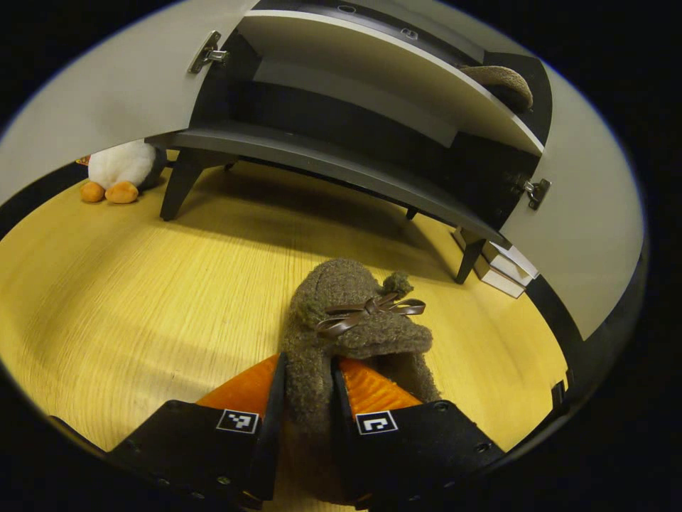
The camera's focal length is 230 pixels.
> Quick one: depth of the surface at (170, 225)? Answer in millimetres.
209 millimetres
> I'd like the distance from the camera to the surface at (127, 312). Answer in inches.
4 inches
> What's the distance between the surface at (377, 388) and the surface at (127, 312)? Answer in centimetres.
18 centimetres
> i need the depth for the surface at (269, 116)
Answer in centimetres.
37 centimetres
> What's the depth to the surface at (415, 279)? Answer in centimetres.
32 centimetres
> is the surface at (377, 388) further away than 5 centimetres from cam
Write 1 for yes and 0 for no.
1
